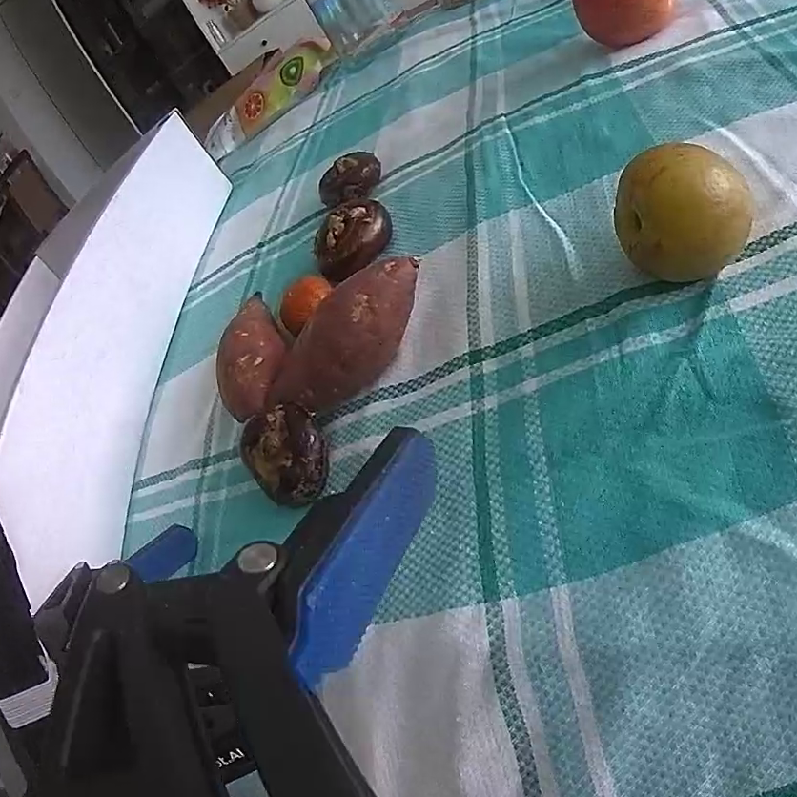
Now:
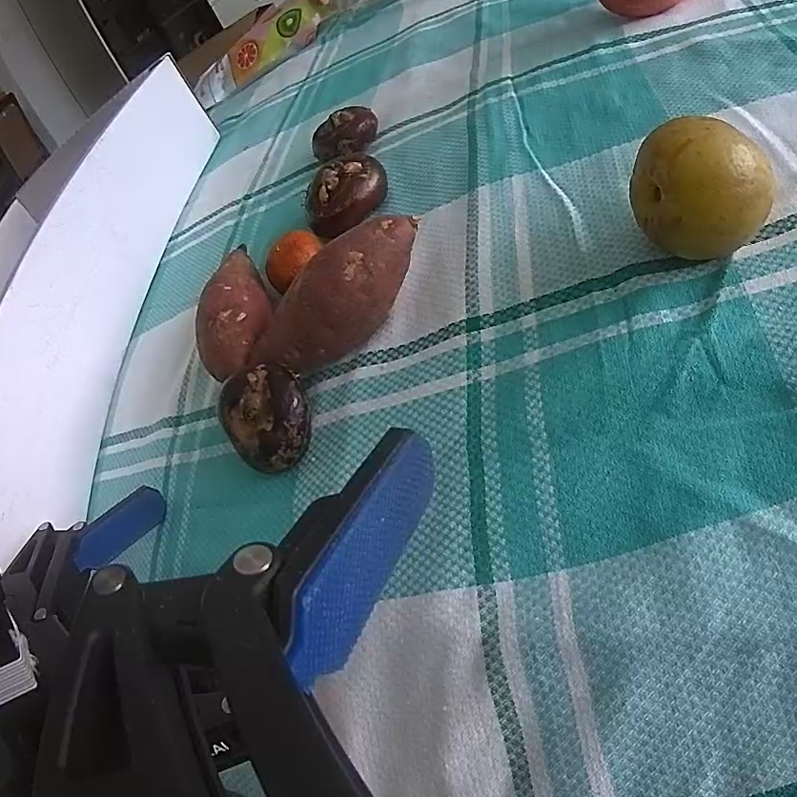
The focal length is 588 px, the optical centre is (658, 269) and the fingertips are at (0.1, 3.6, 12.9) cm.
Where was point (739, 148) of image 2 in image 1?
[713, 171]
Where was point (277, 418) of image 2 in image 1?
[295, 455]
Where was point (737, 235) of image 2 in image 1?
[718, 255]
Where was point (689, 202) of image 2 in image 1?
[668, 227]
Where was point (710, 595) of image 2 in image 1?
[702, 604]
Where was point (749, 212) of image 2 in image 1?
[727, 232]
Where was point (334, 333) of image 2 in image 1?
[345, 372]
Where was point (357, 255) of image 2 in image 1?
[362, 298]
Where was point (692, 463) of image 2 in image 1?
[683, 478]
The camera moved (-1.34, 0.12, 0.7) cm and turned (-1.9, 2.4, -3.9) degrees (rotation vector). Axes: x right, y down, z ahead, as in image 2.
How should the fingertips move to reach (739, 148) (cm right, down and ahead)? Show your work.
Match in image 1: (713, 171)
Lens distortion: small
With the camera's turn undone = (713, 171) rotated by (1.9, -2.4, 3.9) degrees = (696, 154)
Parallax in x = 696 - 739 = -43 px
Pixels from centre = 696 - 658 = 38 px
Depth = (focal length × move right - pixels from centre × move ahead) / parallax = (588 × (-1.34) - 38 × 0.7) / (-43) = (-787.92 - 26.6) / (-43) = -814.52 / (-43) = 18.9 cm
Right of the camera = (x - centre x) × depth / focal length = (739 - 658) × 18.9 / 588 = 2.6 cm
Down from the camera = (y - centre y) × depth / focal length = (148 - 269) × 18.9 / 588 = -3.9 cm
From the fingertips = (right, down, depth) - fingertips = (2.6, -3.9, 18.9) - (0.1, 3.6, 12.9) = (2.5, -7.5, 6.0) cm
If I closed now, would that point be between the fingertips? no
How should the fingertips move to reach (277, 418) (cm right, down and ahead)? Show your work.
Match in image 1: (295, 455)
Lens distortion: too large to triangulate
Depth by eye ≈ 17.2 cm
Right of the camera ≈ -13.6 cm
Down from the camera ≈ 5.3 cm
From the fingertips = (right, down, depth) - fingertips = (-13.6, 5.3, 17.2) - (0.1, 3.6, 12.9) = (-13.7, 1.7, 4.3) cm
If I closed now, would that point be between the fingertips? no
